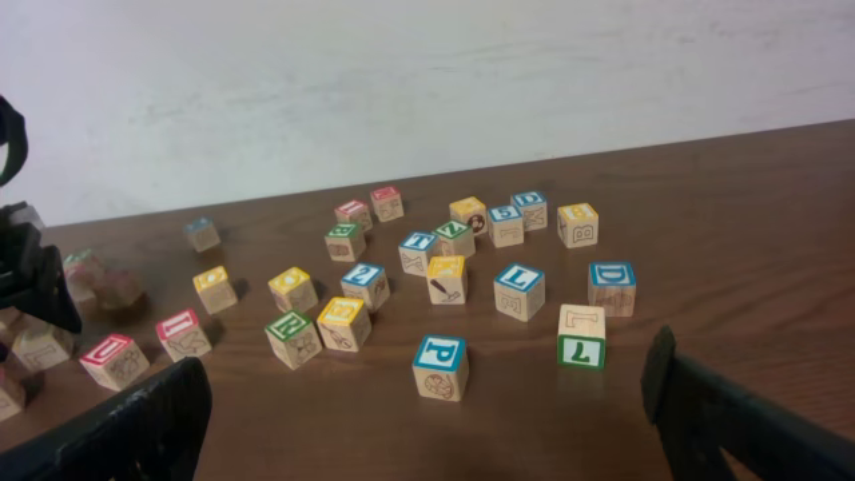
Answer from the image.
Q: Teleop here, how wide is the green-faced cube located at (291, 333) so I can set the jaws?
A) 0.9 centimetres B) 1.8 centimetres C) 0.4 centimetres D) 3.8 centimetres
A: D) 3.8 centimetres
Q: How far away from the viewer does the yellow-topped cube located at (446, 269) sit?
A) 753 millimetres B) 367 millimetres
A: B) 367 millimetres
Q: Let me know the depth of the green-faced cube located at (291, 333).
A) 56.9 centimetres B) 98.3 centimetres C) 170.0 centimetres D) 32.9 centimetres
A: D) 32.9 centimetres
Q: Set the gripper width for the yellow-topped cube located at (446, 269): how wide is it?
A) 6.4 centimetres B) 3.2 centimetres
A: B) 3.2 centimetres
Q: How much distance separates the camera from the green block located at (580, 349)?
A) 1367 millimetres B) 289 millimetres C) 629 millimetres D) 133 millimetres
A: B) 289 millimetres
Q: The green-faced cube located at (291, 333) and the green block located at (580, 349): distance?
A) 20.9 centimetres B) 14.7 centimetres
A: A) 20.9 centimetres
